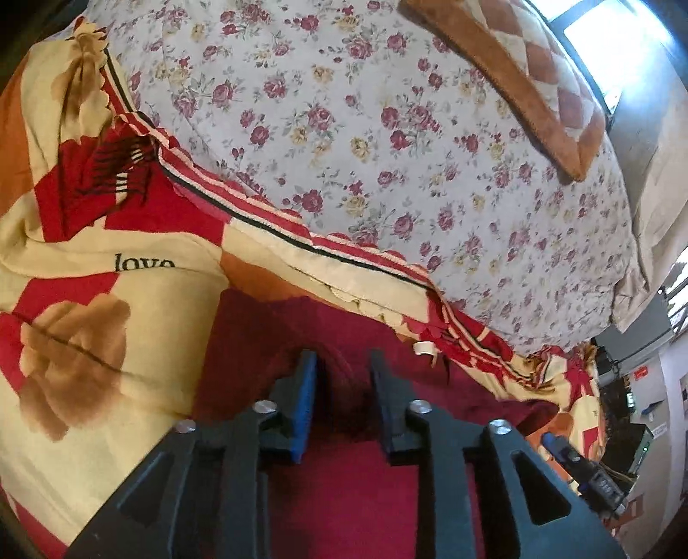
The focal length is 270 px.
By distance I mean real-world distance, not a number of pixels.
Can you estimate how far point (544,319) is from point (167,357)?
It's about 62.4 centimeters.
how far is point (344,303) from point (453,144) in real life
Roughly 23.4 centimeters.
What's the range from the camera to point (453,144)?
Somewhere near 26.8 centimeters.
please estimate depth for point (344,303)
28.8 centimeters or so.
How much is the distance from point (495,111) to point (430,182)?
15.2 centimeters
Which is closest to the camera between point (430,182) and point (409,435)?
Point (409,435), it seems.
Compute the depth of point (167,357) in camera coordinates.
Roughly 14.0 centimeters from the viewpoint.
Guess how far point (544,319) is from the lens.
44.5 centimeters from the camera.
